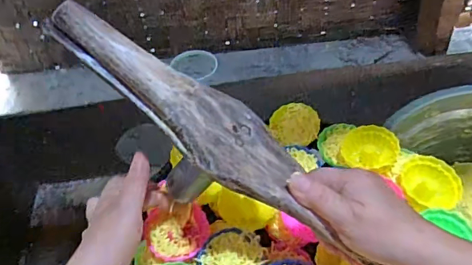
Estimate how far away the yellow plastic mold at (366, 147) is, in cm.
50.7
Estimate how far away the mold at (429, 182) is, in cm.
46.4
